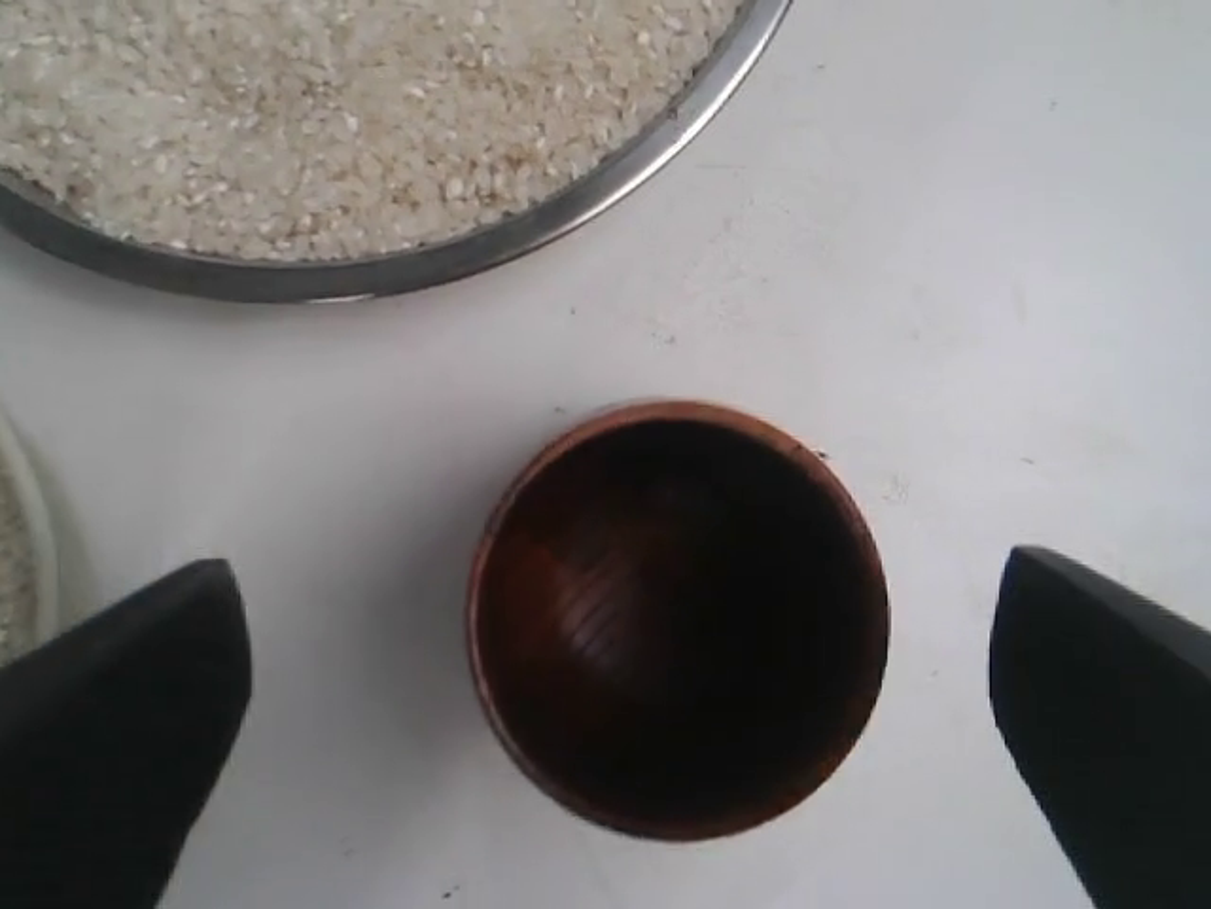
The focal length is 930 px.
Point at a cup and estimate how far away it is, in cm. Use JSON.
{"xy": [680, 616], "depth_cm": 21.2}
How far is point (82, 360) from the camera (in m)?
0.23
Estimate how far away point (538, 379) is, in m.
0.23
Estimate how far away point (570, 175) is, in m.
0.20
